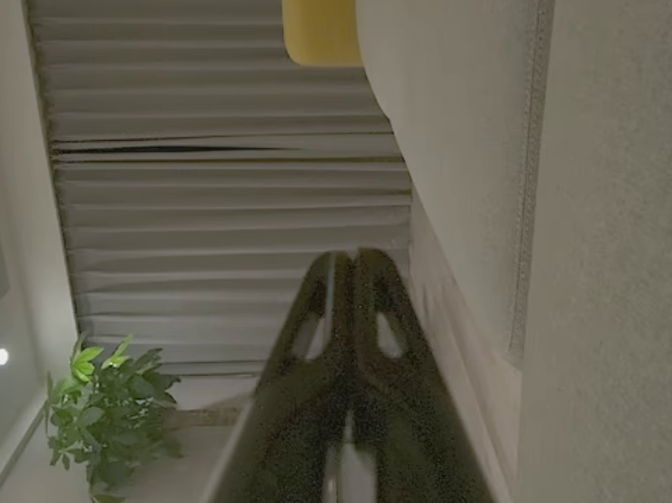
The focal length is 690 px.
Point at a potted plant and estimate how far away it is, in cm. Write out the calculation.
Position in the image: (112, 401)
Edge pixels: (53, 462), (165, 373)
Size in pixels = √((165 - 53)² + (462 - 373)²) = 143 px
Actual size ≈ 71.9 cm
Depth = focal length · actual size / size in pixels = 690 · 71.9 / 143 = 346.9 cm
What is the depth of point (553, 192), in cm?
36.9
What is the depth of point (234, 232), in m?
4.068
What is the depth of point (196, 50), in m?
3.696
